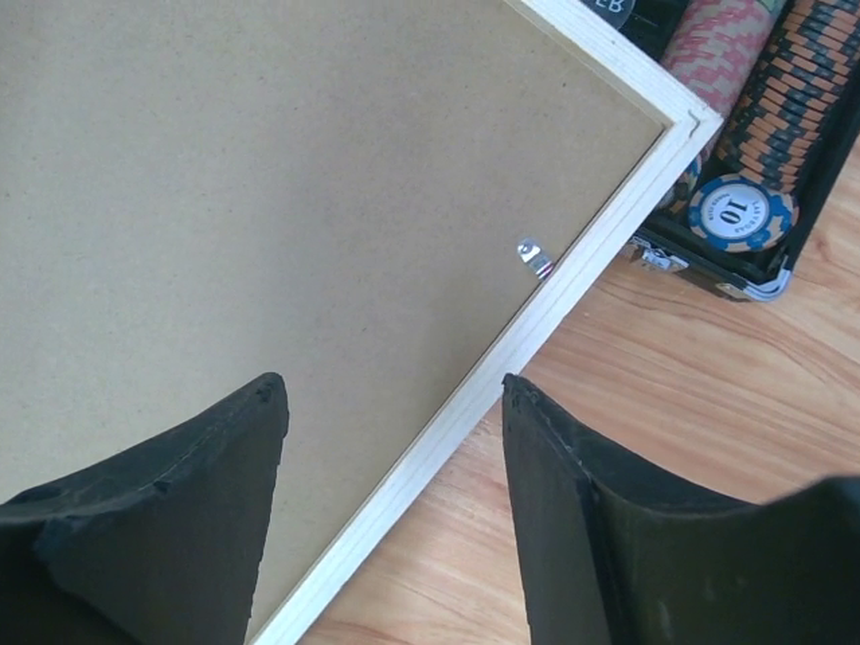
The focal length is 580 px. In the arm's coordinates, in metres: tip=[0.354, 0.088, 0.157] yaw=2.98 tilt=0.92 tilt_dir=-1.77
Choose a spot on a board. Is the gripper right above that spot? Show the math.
Board: at (194, 194)
Spot straight below the gripper: (389, 371)
Offset right in the image ~ -0.086 m
Offset up in the image ~ 0.078 m
Image right, in the arm's axes = (cos(yaw), sin(yaw)) = (cos(2.98), sin(2.98)) = (-0.987, 0.161)
Image up, in the arm's axes = (-sin(yaw), cos(yaw)) = (-0.161, -0.987)
Move = offset right * image right + offset up * image up = -0.086 * (-0.987, 0.161) + 0.078 * (-0.161, -0.987) = (0.072, -0.091) m
Target = tip + move = (0.354, 0.088) + (0.072, -0.091) = (0.426, -0.003) m
Distance to move = sqrt(0.072**2 + (-0.091)**2) = 0.116 m
Lined up (within 0.02 m)? 0.116 >= 0.02, so no
